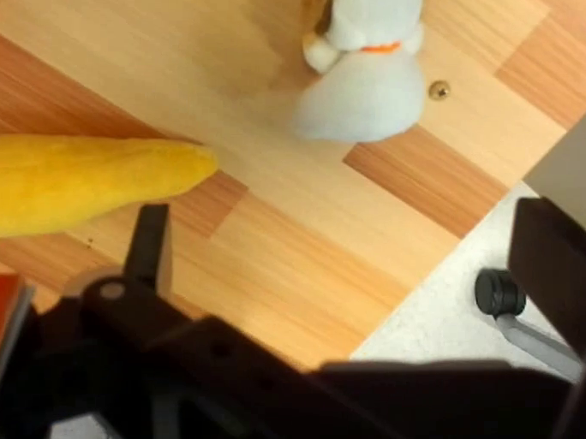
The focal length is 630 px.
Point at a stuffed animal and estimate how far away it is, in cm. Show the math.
Location: (361, 105)
Endpoints: (302, 43), (417, 52)
Size in pixels = √((417 - 302)² + (52 - 43)²) = 115 px
True size ≈ 3.9 cm
Depth = focal length × true size / size in pixels = 630 × 3.9 / 115 = 21.4 cm
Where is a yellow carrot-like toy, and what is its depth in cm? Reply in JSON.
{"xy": [10, 185], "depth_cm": 22.0}
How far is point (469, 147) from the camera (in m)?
0.244
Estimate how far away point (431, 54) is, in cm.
22.9
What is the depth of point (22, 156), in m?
0.221
